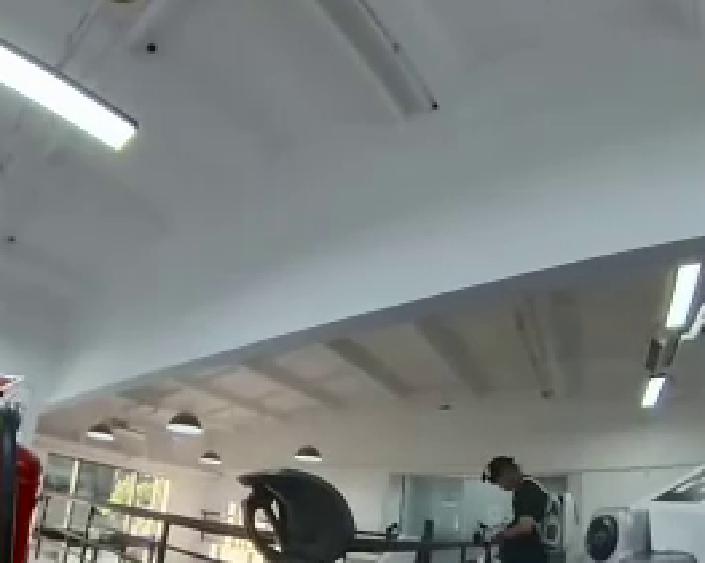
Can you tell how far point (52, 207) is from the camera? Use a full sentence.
The range from the camera to point (52, 207) is 3.48 m.
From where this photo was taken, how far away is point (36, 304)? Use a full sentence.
By my estimate, point (36, 304) is 4.46 m from the camera.
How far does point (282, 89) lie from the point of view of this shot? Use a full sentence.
Along the camera's viewing axis, point (282, 89) is 2.81 m out.
